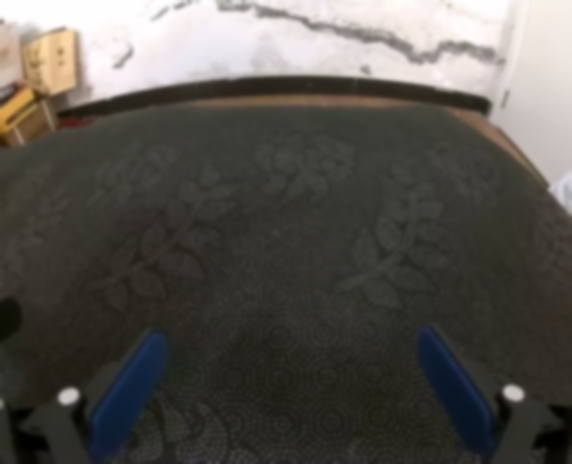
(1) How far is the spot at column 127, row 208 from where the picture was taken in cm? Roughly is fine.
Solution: Approximately 23 cm
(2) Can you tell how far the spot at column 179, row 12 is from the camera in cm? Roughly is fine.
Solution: Approximately 109 cm
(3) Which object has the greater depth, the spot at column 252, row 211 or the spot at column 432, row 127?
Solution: The spot at column 432, row 127
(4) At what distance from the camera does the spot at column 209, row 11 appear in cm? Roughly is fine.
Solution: Approximately 110 cm
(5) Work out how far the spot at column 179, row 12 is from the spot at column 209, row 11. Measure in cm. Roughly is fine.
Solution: Approximately 14 cm
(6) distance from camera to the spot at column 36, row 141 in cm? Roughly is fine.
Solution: Approximately 34 cm
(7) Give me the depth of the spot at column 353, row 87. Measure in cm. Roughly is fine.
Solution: Approximately 140 cm
